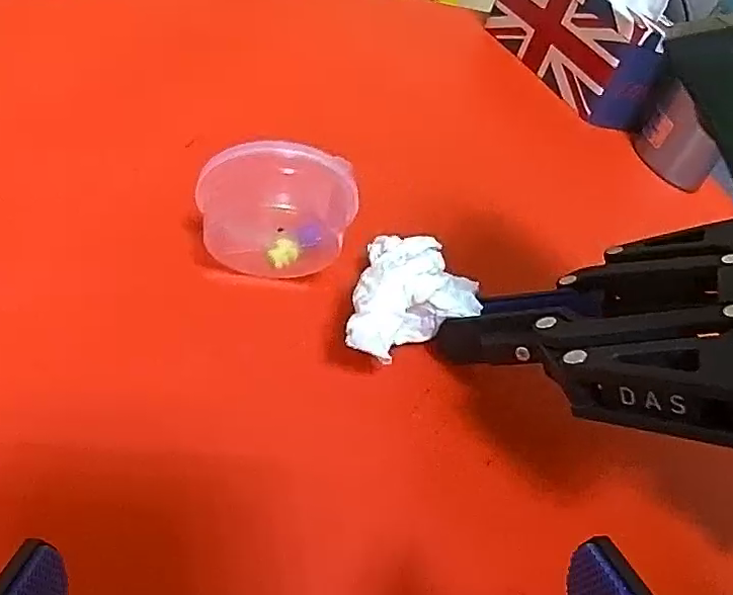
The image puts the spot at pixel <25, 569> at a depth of 87 mm.
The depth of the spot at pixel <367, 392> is 218 mm.
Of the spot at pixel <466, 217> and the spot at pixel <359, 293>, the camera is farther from the spot at pixel <466, 217>.
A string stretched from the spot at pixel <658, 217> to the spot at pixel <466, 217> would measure 171 mm.
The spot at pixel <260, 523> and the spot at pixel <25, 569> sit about 93 mm from each other.
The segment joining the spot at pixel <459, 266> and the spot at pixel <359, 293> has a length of 75 mm.
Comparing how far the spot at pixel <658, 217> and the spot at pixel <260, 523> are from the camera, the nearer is the spot at pixel <260, 523>.
